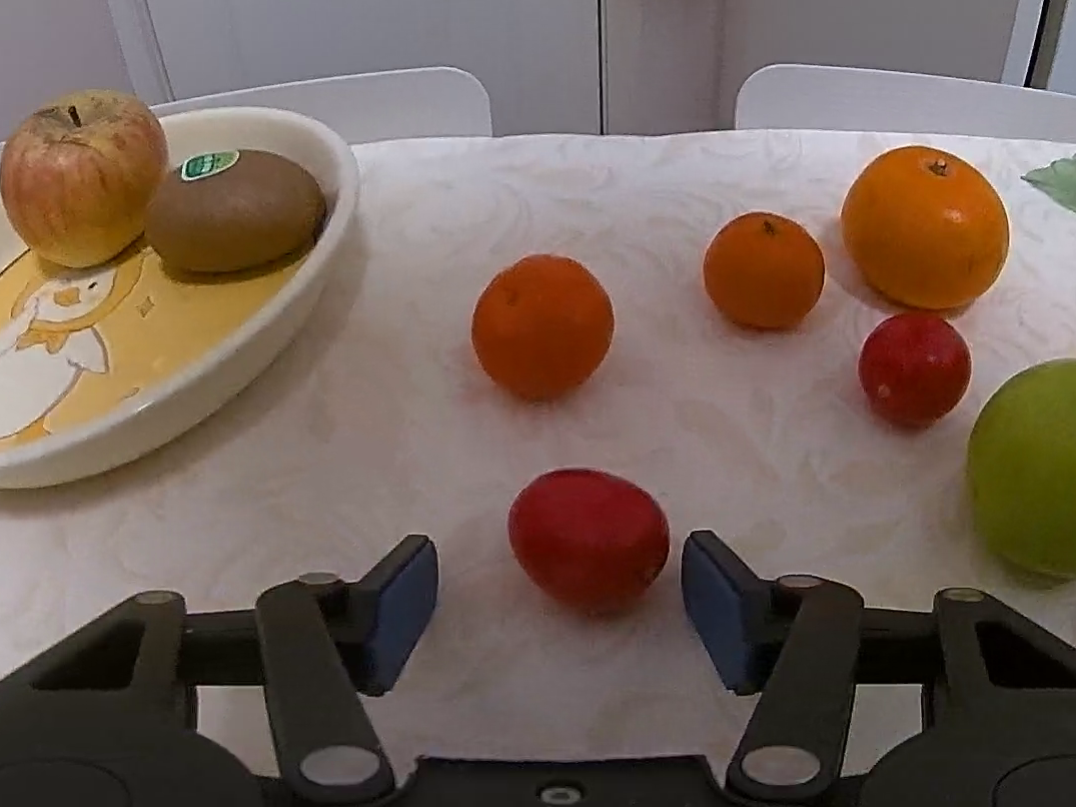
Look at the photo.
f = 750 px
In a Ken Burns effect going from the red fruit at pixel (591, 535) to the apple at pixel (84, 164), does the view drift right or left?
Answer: left
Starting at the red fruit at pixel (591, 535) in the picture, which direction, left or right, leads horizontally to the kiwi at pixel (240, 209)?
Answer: left
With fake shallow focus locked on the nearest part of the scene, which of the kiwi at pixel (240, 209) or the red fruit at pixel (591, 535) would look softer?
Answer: the kiwi
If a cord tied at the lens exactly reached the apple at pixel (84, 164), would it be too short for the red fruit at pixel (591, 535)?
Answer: no
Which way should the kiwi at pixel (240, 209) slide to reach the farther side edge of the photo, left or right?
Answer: right
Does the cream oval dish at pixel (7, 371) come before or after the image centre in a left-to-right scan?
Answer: before
